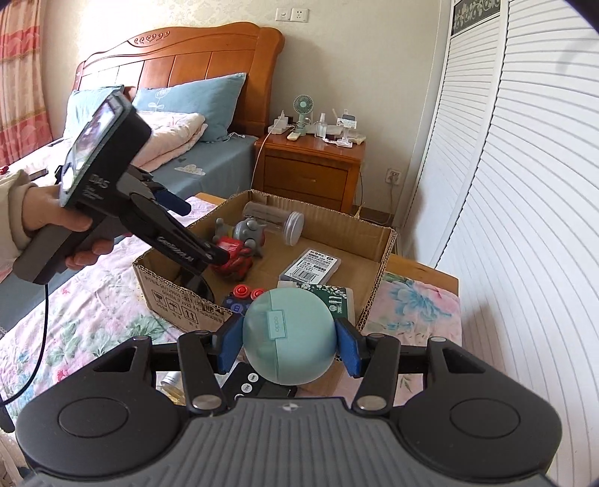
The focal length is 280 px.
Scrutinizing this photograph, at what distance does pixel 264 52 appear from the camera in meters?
1.104

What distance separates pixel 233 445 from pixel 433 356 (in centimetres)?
6.6

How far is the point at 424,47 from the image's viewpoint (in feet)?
3.223

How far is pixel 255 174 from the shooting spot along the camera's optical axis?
4.095ft

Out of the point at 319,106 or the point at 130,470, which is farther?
the point at 319,106

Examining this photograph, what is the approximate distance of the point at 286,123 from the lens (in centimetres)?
125.5

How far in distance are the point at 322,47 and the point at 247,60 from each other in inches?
15.27

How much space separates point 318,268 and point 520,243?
0.356 metres

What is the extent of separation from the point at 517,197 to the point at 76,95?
2482mm

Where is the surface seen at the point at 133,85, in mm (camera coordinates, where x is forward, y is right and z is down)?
(1321, -993, -1086)

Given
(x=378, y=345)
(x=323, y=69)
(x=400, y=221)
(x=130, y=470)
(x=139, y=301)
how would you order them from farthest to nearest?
(x=400, y=221)
(x=323, y=69)
(x=139, y=301)
(x=378, y=345)
(x=130, y=470)

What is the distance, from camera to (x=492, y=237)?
1.515 ft

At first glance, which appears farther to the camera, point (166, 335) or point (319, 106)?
point (319, 106)

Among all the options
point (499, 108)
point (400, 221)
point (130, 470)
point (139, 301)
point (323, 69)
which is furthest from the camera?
point (400, 221)

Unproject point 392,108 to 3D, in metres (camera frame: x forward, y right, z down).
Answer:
(1.236, 0.535, -0.772)

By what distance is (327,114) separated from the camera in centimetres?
133.4

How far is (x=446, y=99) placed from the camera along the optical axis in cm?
94.2

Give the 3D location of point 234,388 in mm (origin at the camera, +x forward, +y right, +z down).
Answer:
(250, -54, 130)

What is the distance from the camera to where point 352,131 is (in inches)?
48.45

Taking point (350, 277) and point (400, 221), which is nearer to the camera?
point (350, 277)

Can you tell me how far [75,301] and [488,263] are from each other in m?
0.732

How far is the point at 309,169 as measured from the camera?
1159mm

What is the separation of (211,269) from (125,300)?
131 mm
